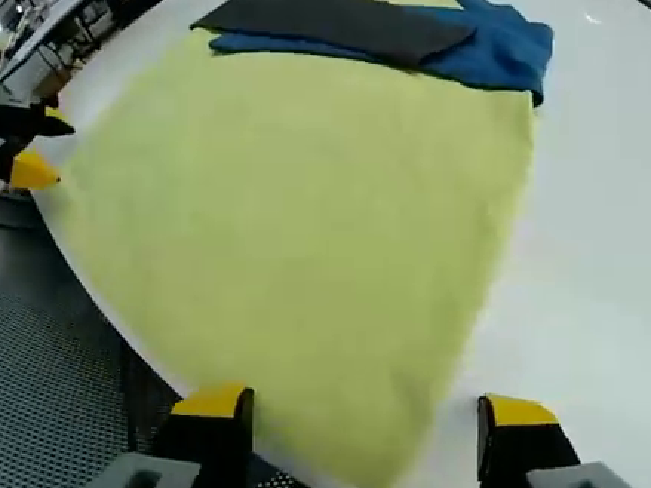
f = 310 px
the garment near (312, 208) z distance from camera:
6.1in.
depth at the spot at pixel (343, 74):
7.7in.
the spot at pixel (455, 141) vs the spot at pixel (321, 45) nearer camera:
The spot at pixel (455, 141).
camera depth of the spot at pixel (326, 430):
4.4in.
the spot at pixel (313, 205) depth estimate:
6.1in.
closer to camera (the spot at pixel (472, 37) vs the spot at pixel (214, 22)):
The spot at pixel (472, 37).
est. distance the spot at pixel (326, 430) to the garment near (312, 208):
4.1in.
